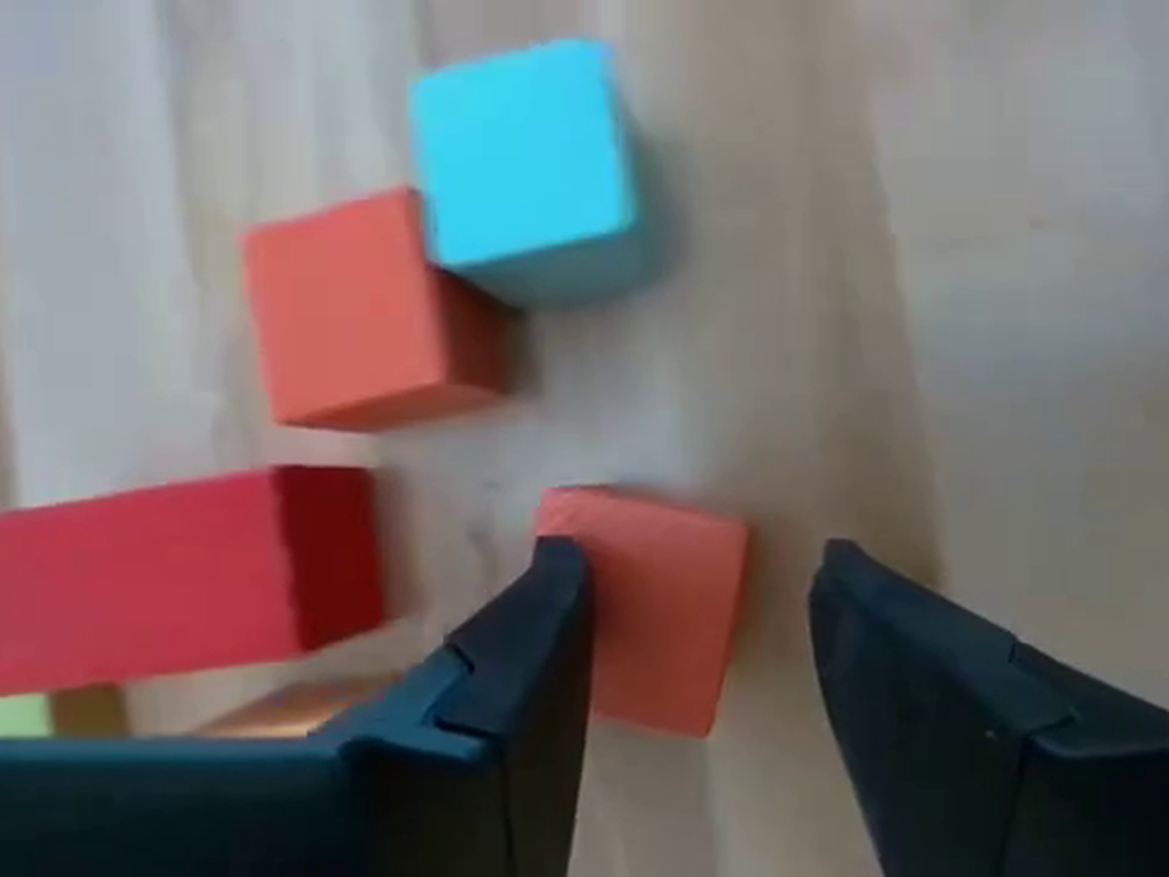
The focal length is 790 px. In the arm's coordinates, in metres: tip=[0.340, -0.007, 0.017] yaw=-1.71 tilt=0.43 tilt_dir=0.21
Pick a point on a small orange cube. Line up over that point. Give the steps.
Small orange cube: at (653, 598)
Where the gripper would land: (698, 581)
Offset right in the picture ≈ -0.005 m
Offset up in the picture ≈ -0.002 m
Picture right, in the arm's axes = (cos(yaw), sin(yaw)) = (cos(-1.71), sin(-1.71)) = (-0.139, -0.990)
Picture up, in the arm's axes = (-sin(yaw), cos(yaw)) = (0.990, -0.139)
Move = offset right · picture right + offset up · picture up = -0.005 · (-0.139, -0.990) + (-0.002) · (0.990, -0.139) = (-0.001, 0.005) m
Target = tip + move = (0.340, -0.007) + (-0.001, 0.005) = (0.339, -0.002) m
Length of the move = √((-0.001)² + 0.005²) = 0.005 m
Lined up already (within 0.02 m)? 0.005 < 0.02, so yes
